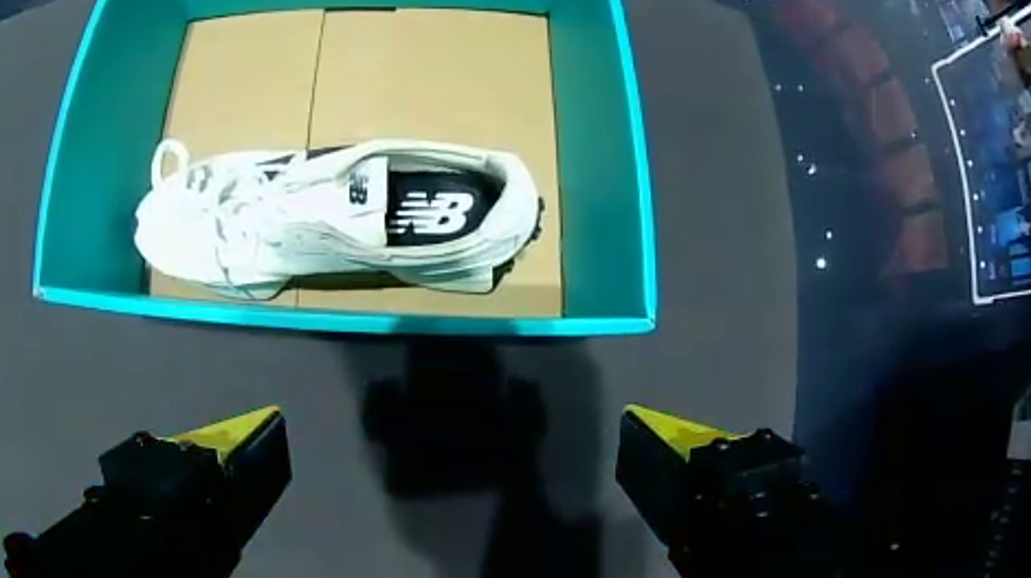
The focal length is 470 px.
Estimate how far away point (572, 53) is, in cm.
33.6
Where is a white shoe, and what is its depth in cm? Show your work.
Pixel: (337, 214)
Opposite edges: (339, 148), (339, 275)
Span in the image = 275 − 148 = 127 px
True span ≈ 7.5 cm
Depth = focal length × true span ÷ span in the image = 470 × 7.5 ÷ 127 = 27.8 cm
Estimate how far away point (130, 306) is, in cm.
20.6
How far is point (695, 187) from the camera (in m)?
0.401
